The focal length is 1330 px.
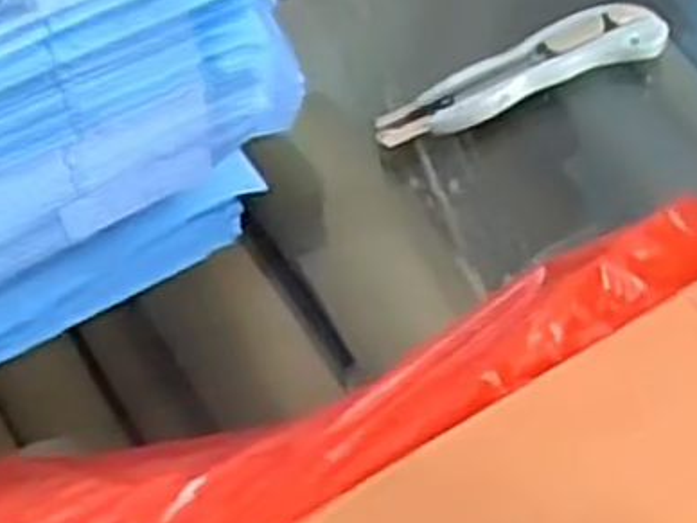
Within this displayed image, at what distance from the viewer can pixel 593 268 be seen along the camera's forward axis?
0.506 metres

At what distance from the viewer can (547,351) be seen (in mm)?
506

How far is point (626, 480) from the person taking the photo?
47.6cm

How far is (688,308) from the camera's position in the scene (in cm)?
50.5

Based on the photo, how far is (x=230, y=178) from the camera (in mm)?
636

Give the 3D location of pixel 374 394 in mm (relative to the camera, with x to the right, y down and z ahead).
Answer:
(11, 50, 503)

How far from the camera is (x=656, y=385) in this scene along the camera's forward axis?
1.619 ft

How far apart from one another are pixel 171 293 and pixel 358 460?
0.470 m

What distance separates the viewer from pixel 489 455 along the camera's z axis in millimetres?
484

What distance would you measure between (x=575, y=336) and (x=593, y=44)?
24.7 cm

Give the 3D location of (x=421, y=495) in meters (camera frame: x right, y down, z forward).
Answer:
(0.027, 0.084, 0.481)

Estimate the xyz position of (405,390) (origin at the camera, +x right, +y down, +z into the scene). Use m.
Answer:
(0.022, 0.048, 0.500)

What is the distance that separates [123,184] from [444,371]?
168 millimetres

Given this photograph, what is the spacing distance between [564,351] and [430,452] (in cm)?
6.6

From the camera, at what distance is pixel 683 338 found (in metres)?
0.502

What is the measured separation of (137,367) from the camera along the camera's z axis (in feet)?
3.236
